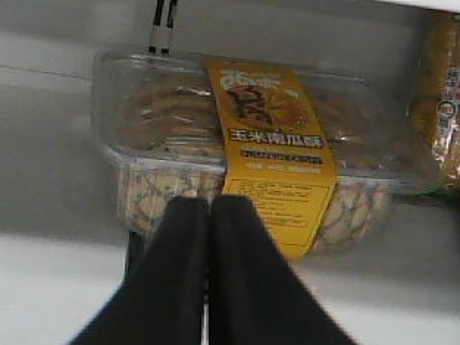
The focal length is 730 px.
What is the camera-relative position of the yellow label, in inches, with the axes x right, y down, z forward? [1.7, 2.4, 18.4]
